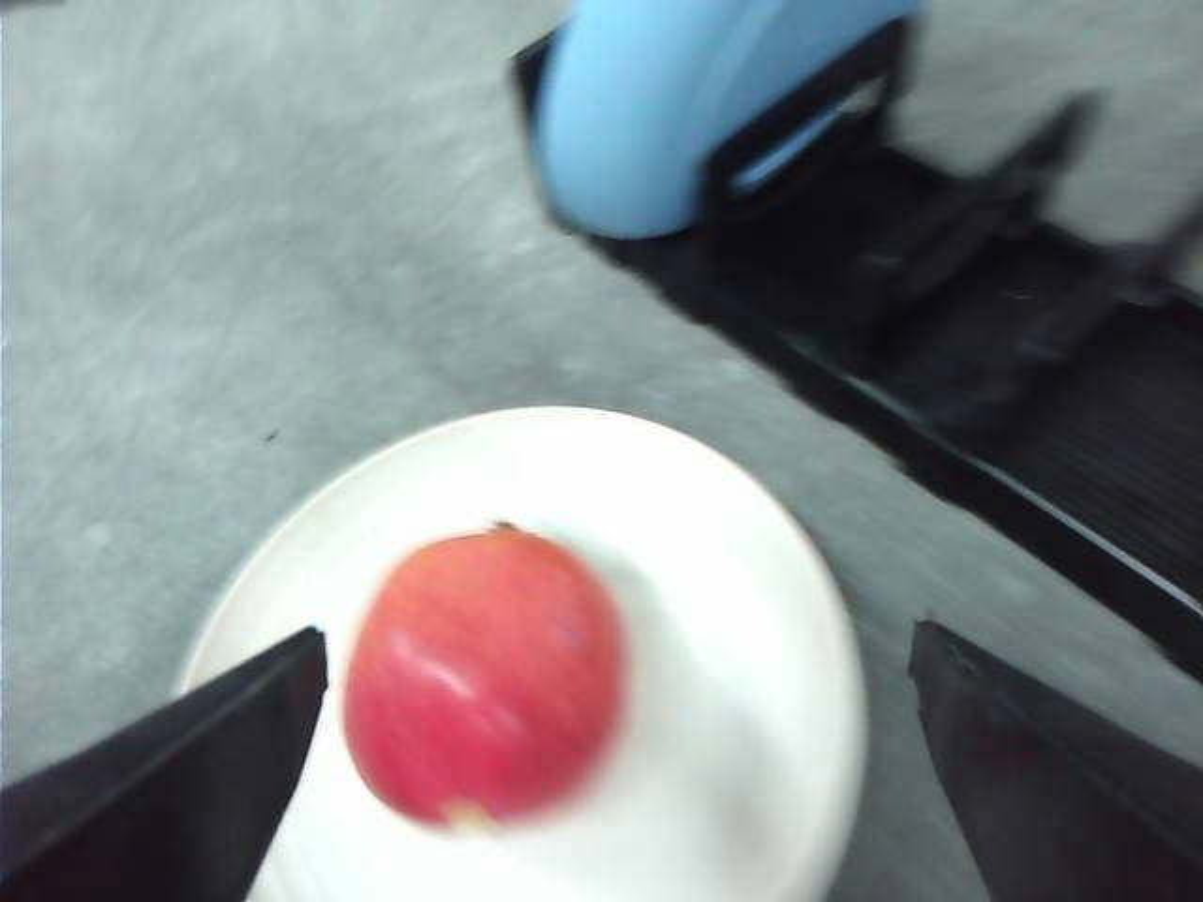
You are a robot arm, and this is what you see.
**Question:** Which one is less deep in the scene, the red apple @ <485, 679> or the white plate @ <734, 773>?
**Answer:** the red apple

